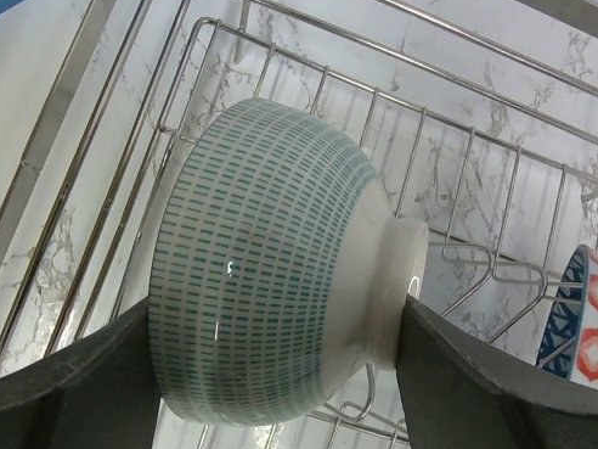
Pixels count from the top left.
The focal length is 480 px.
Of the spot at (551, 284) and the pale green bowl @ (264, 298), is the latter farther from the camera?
no
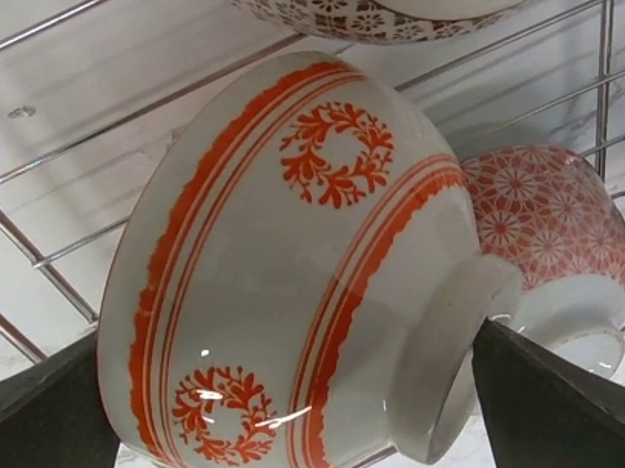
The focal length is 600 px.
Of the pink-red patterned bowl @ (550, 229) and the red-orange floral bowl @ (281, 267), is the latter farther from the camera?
no
